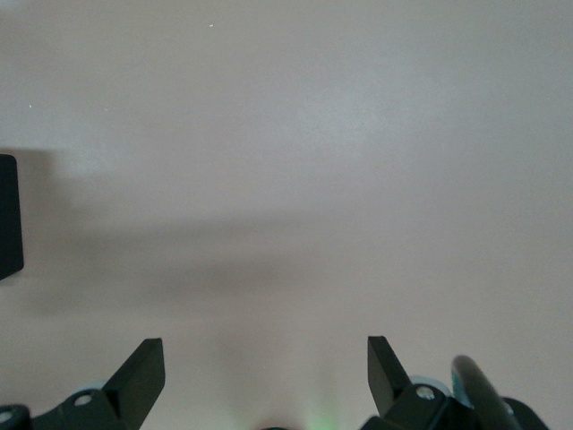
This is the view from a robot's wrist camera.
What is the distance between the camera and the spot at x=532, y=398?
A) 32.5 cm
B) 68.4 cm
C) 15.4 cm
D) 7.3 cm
B
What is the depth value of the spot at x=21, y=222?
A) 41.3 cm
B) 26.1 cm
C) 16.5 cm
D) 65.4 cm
D
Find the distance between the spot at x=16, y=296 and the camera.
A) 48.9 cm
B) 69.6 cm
B
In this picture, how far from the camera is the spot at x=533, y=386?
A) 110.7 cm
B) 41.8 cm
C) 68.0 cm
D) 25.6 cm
C
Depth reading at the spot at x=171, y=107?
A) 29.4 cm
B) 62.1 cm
B
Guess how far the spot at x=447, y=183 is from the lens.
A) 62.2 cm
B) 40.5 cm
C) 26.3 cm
A
